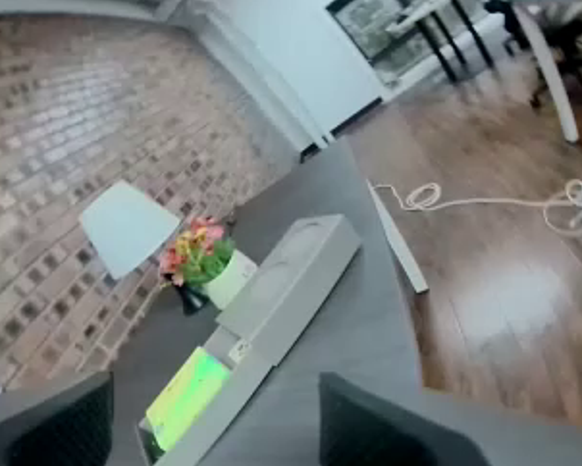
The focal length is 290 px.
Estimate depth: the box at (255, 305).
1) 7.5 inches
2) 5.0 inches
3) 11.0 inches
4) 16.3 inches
4)
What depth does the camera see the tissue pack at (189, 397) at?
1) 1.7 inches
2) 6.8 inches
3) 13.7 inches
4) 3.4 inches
3)
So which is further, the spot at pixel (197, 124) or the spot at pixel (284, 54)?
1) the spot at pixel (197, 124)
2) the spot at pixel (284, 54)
2)
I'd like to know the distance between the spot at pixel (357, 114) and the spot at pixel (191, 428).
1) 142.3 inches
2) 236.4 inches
1)
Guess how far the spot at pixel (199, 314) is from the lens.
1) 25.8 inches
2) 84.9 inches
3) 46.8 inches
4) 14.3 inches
1)
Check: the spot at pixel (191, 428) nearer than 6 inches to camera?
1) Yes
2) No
2)
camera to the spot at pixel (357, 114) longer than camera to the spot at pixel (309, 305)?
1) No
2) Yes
2)
